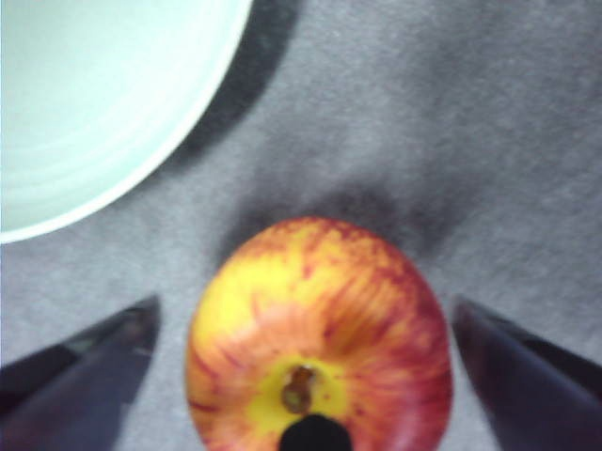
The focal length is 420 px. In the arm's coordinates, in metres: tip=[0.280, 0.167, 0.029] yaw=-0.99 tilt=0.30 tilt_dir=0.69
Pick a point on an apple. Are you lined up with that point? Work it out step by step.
Apple: at (315, 329)
Going straight down, the gripper lands at: (308, 305)
Gap right in the image ≈ 0.003 m
Gap up in the image ≈ 0.006 m, ignoring height (the point only appears below the landing spot because of the viewpoint)
Image right, in the arm's axes = (cos(yaw), sin(yaw)) = (cos(-0.99), sin(-0.99)) = (0.549, -0.836)
Image up, in the arm's axes = (-sin(yaw), cos(yaw)) = (0.836, 0.549)
Move = gap right * image right + gap up * image up = 0.003 * (0.549, -0.836) + 0.006 * (0.836, 0.549) = (0.007, 0.001) m
New position = tip + move = (0.280, 0.167) + (0.007, 0.001) = (0.287, 0.168) m
Distance to move = sqrt(0.007^2 + 0.001^2) = 0.007 m
Lined up (within 0.02 m)? 0.007 < 0.02, so yes
